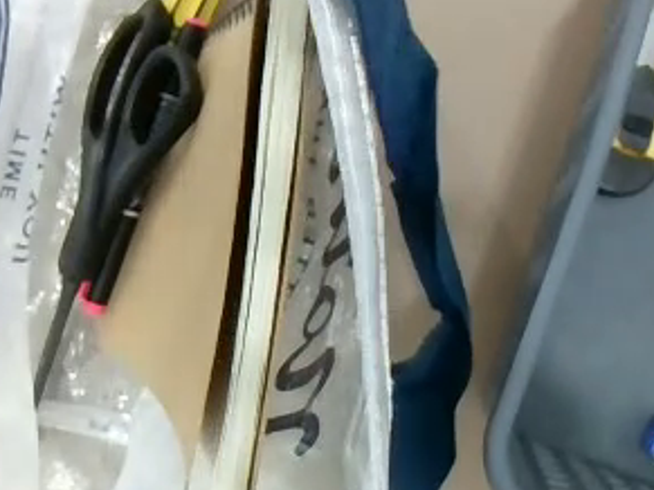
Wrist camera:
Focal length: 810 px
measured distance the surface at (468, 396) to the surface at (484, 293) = 1.7 in.
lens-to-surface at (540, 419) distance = 13.0 in.
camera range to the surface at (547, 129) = 13.4 in.
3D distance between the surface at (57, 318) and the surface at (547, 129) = 8.9 in.
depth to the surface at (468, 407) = 13.0 in.
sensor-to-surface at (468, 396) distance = 13.1 in.
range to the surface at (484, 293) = 13.2 in.
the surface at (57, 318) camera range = 13.4 in.
